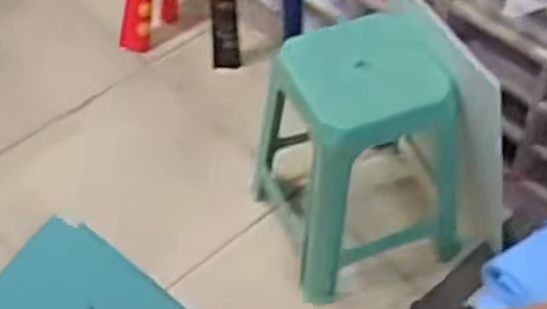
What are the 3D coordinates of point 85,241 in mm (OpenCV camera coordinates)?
(-96, 44, 431)

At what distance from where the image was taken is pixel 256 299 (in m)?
1.941

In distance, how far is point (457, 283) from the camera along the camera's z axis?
203.1 centimetres

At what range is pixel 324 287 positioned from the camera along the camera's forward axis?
190.3 cm

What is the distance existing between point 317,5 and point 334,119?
2.430 feet

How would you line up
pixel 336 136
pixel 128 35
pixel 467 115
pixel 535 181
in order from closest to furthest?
pixel 336 136 → pixel 467 115 → pixel 535 181 → pixel 128 35

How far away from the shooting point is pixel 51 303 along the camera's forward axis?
40.4 centimetres

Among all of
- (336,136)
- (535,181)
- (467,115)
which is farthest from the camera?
(535,181)

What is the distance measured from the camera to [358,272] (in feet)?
6.438

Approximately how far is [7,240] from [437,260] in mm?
984

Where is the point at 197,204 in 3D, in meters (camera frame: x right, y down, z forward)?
(-0.204, 0.134, 2.277)

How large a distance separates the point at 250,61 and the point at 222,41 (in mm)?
117

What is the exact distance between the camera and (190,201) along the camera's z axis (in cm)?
226.9

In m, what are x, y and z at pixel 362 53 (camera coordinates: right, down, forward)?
(0.172, -0.194, 1.632)

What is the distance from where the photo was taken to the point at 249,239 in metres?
2.051

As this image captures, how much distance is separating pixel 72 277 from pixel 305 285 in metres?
1.476

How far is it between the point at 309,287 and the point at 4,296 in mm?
1511

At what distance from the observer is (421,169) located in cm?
213.9

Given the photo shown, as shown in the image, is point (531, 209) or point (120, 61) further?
point (120, 61)

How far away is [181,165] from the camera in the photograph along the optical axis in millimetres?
2296

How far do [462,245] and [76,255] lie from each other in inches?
66.46

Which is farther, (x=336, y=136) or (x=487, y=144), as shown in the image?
(x=487, y=144)

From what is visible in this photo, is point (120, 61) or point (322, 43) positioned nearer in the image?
point (322, 43)
